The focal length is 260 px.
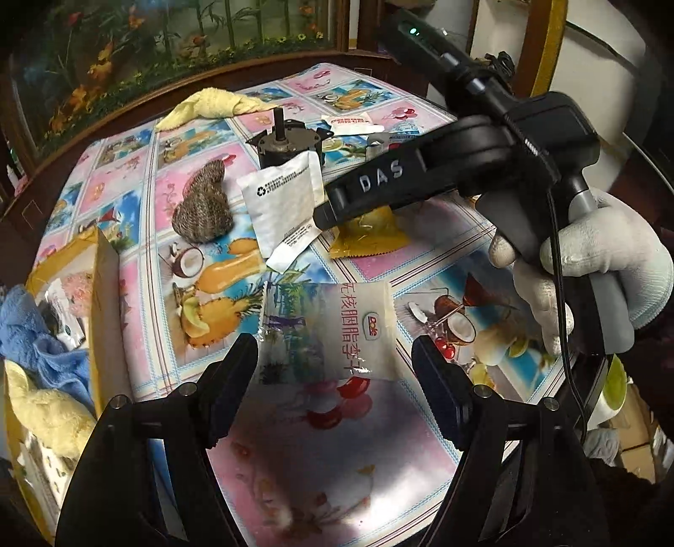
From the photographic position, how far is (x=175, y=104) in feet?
2.741

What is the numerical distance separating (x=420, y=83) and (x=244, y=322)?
178.4 centimetres

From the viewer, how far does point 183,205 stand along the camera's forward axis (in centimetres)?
18.2

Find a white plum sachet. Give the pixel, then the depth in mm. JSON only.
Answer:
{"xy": [329, 333], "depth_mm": 163}

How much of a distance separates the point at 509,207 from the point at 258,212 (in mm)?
147

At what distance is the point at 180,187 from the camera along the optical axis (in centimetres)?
25.5

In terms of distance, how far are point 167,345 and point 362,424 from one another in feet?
0.461

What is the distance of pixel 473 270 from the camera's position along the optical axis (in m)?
0.195

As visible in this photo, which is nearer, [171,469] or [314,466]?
[171,469]

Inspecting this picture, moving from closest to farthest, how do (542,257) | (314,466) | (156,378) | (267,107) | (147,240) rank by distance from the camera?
(542,257), (314,466), (156,378), (147,240), (267,107)

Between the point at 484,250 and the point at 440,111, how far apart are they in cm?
30.4

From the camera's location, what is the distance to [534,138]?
0.209ft

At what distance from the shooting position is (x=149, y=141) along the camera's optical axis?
351 mm

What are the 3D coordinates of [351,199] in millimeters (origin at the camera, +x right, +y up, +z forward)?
(8, 34, 113)

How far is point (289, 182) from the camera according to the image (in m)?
0.168

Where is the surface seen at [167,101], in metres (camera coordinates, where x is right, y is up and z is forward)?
(-0.758, 0.793, 0.799)

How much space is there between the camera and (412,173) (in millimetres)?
89

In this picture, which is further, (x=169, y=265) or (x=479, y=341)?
(x=169, y=265)
